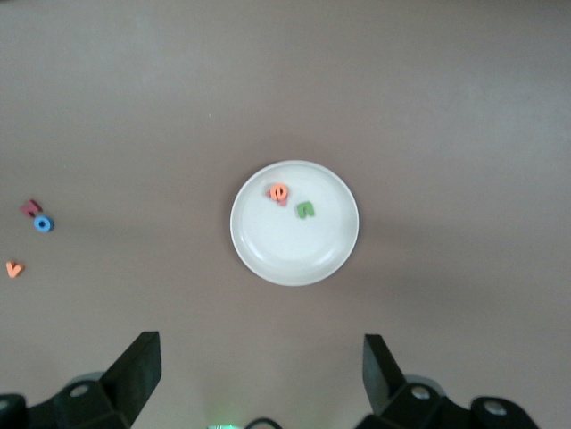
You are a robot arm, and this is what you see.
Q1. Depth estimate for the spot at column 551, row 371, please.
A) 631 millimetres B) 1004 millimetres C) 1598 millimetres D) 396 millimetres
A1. A

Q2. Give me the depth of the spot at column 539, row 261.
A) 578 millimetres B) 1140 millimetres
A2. A

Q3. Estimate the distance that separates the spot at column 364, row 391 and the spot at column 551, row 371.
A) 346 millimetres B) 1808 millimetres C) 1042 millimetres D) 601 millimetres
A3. A

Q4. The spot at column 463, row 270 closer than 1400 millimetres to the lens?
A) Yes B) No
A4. A

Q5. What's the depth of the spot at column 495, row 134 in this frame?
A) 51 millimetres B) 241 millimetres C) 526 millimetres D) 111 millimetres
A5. C

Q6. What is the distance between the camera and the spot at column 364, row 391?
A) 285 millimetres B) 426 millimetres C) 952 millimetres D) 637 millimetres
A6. D

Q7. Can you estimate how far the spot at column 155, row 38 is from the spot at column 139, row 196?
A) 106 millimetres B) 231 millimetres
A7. B

